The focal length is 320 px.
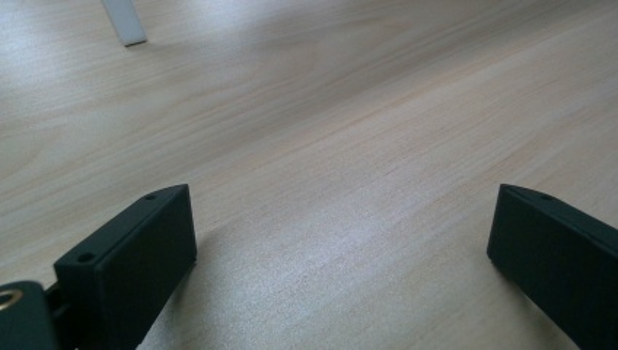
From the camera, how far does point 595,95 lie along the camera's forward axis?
0.634ft

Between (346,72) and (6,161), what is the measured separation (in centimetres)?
19.0

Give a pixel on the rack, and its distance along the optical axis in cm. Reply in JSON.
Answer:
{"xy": [126, 22], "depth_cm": 21.6}

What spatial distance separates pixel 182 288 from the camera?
0.093 m

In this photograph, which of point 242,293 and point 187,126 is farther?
point 187,126

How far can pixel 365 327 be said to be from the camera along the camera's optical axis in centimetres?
10.8

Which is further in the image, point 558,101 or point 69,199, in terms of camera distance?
point 558,101

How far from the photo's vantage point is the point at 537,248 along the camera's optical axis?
79 mm

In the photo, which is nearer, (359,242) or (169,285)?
(169,285)

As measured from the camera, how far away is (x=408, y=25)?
247 mm

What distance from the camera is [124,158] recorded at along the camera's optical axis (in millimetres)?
157

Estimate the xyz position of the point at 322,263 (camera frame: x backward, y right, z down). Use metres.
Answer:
(-0.123, 0.005, 0.034)

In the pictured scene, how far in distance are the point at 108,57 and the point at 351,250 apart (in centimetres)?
21.0

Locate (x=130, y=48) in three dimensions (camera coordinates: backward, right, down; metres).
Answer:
(-0.222, -0.126, -0.089)

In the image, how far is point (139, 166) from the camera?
15.3 cm

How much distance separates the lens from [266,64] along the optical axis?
0.210 metres

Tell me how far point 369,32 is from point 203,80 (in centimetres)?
12.9

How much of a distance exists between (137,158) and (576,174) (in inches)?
8.49
